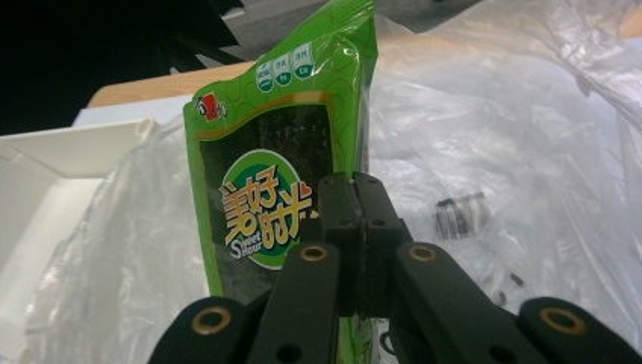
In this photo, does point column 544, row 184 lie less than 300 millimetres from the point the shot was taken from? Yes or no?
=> Yes.
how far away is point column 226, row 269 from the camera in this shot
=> 165 millimetres or so.
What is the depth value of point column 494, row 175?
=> I'd say 207 millimetres.
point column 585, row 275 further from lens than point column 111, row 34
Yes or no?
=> No.
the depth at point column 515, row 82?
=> Depth: 196 millimetres.
